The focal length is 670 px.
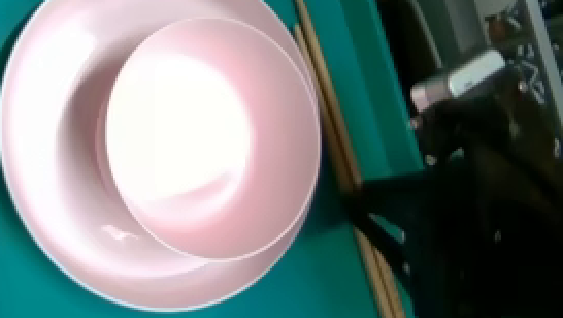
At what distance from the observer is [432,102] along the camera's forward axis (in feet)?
1.03

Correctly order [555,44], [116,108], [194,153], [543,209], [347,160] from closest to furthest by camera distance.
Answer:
[543,209]
[116,108]
[194,153]
[347,160]
[555,44]

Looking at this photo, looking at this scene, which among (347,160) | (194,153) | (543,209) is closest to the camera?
(543,209)

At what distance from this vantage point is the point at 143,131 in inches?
13.90

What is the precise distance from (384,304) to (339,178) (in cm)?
8.3

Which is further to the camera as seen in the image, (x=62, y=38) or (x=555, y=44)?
(x=555, y=44)

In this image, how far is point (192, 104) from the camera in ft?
1.21

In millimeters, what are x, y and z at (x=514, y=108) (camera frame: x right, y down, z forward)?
(102, -23, 321)

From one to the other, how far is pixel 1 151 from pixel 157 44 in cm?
10.0

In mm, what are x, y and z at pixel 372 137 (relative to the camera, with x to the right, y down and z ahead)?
(56, -15, 450)

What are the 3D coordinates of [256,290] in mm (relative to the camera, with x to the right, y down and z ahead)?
(-16, 74, 392)

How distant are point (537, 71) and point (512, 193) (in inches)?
4.35

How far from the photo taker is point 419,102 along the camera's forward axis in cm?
31.8

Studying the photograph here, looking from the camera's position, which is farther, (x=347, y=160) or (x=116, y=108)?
(x=347, y=160)

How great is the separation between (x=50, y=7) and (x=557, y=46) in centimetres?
37.4

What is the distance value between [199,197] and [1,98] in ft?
0.39

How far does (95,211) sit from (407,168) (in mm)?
212

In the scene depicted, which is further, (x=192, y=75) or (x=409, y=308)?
(x=409, y=308)

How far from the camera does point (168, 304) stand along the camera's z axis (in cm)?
34.2

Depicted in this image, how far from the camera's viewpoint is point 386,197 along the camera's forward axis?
0.38 m

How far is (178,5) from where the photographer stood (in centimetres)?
36.3

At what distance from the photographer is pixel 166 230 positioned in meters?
0.35

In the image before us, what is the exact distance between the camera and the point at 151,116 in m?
0.36
